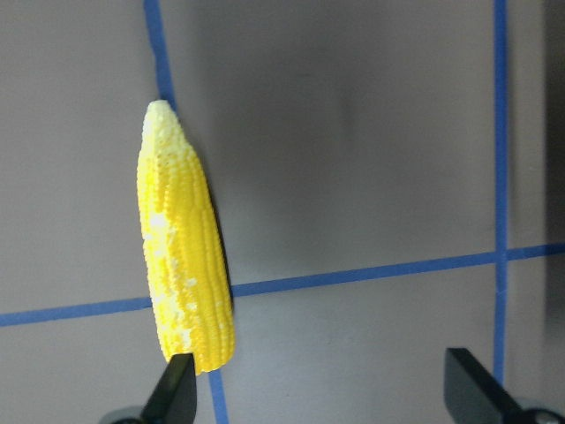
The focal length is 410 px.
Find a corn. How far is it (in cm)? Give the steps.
Location: (187, 277)
Opposite edges: (157, 100), (203, 370)
Span in pixels = √((203 - 157)² + (370 - 100)²) = 274 px
True span ≈ 17.9 cm
Depth = focal length · true span / span in pixels = 410 · 17.9 / 274 = 26.8 cm
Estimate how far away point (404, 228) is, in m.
0.318
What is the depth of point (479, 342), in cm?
34.8
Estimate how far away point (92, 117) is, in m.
0.275
